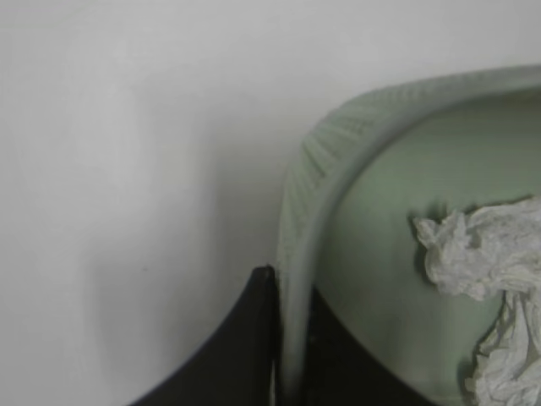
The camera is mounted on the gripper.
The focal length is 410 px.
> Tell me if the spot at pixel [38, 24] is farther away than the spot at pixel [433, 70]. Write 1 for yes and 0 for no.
0
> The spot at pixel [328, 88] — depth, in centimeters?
17.5 cm
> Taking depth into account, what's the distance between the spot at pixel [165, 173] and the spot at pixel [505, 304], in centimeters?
15.0 cm
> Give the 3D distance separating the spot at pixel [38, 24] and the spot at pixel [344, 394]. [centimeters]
16.2 cm
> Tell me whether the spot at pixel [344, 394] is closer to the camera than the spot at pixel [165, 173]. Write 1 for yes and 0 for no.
1
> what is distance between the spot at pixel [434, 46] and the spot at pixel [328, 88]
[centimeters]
5.0 cm
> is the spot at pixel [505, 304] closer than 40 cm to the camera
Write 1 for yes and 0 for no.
1
